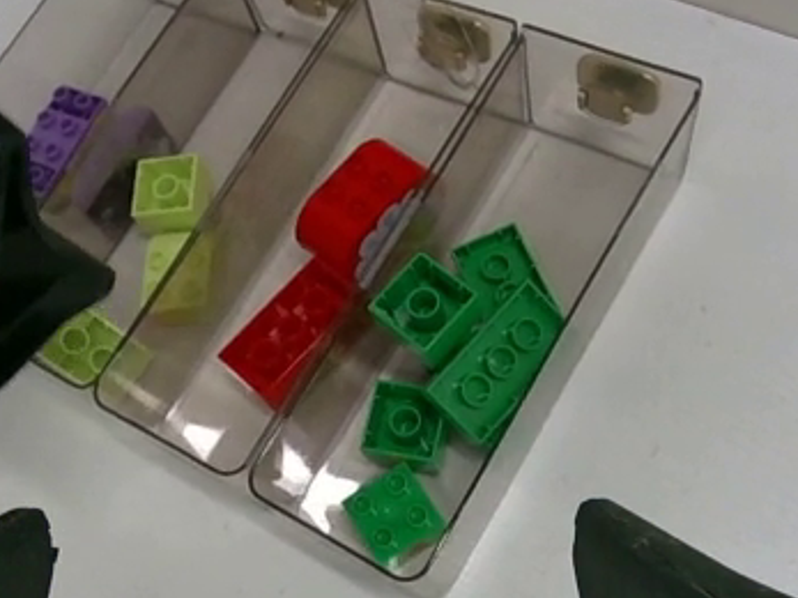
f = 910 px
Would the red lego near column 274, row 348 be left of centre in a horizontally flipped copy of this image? no
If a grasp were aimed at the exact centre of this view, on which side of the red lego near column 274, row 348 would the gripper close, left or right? right
